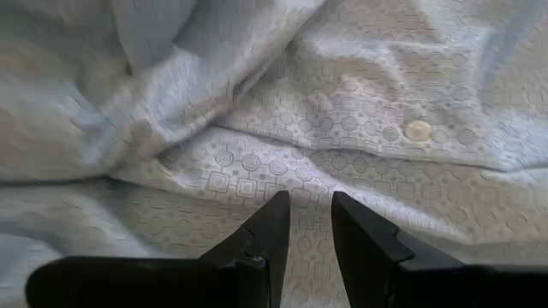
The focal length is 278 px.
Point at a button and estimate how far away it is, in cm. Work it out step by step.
Location: (419, 131)
Edge pixels: (404, 128), (430, 134)
Span in the image = √((430 - 404)² + (134 - 128)²) = 27 px
Actual span ≈ 1.3 cm
Distance from the camera = focal length · actual span / span in the image = 278 · 1.3 / 27 = 13.4 cm
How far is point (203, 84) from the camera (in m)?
0.12
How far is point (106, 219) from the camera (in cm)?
12.0
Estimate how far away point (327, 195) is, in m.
0.12
